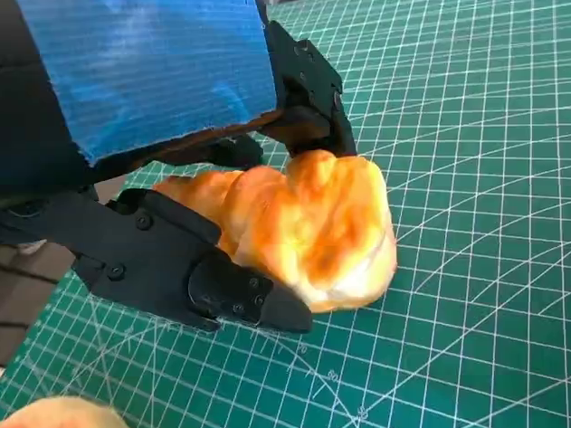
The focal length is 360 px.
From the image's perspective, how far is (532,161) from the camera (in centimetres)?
15.1

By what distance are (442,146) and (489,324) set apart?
0.281ft

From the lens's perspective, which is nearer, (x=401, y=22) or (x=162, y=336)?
(x=162, y=336)

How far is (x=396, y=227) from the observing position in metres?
0.155

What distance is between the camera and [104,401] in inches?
6.17

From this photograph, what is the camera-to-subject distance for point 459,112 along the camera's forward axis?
17.8 centimetres

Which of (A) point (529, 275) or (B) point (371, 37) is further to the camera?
(B) point (371, 37)

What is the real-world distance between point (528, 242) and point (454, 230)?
26 mm

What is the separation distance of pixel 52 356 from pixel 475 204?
0.217 metres

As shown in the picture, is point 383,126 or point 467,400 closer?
point 467,400

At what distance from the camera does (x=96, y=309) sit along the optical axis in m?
0.188

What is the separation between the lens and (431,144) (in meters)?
0.173

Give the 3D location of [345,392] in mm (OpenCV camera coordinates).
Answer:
(21, 64, 127)

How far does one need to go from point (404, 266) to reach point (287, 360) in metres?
0.060

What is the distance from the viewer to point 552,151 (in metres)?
0.150

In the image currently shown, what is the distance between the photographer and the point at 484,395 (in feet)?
0.370

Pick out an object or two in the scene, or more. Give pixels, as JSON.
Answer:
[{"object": "bread", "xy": [305, 228]}]

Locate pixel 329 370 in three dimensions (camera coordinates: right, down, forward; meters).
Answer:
(0.017, 0.059, 0.132)
